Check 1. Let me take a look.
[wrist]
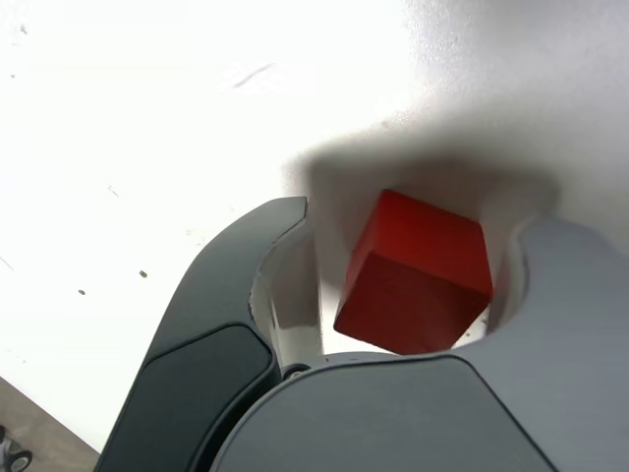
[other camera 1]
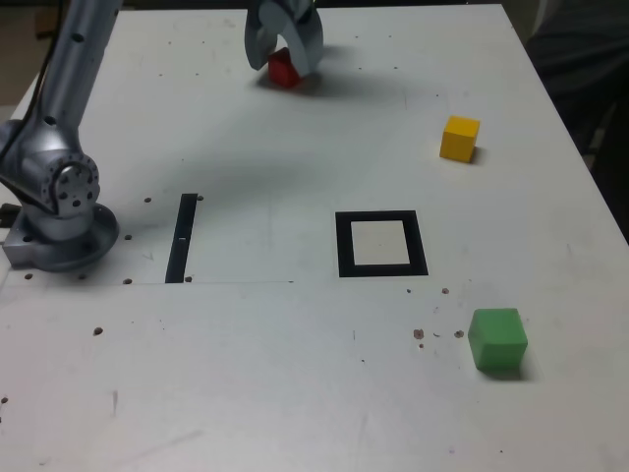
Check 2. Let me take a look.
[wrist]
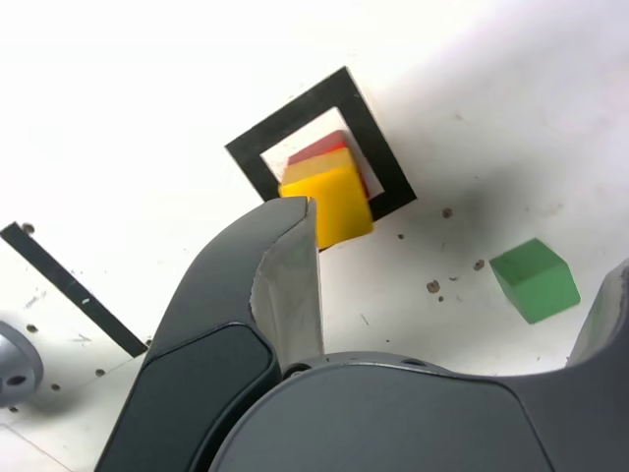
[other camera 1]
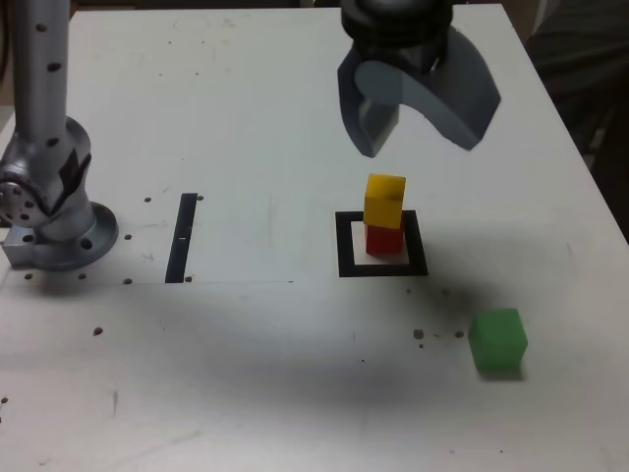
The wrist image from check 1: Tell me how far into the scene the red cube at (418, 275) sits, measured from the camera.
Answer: The depth is 0.112 m.
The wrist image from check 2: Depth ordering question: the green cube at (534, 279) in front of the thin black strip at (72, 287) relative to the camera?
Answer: yes
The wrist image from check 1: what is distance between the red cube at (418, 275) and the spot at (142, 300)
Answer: Around 0.178 m, point to point.
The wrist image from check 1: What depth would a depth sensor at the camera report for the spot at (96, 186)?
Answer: About 0.182 m from the camera.
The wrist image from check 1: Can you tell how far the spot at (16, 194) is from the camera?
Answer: The camera is 0.199 m from the spot at (16, 194).
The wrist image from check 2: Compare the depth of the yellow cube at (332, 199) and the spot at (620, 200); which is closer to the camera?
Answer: That's the yellow cube at (332, 199).
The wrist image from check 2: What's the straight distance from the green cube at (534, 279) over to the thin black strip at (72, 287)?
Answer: They're about 0.359 m apart.
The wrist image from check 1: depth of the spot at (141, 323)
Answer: Approximately 0.243 m.
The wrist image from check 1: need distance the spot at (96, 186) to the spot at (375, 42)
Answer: Estimated: 0.143 m.
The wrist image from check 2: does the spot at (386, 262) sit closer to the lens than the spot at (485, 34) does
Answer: no
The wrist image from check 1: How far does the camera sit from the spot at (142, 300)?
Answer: I'd say 0.228 m.
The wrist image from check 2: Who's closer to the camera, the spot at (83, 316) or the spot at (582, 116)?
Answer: The spot at (582, 116) is in front.
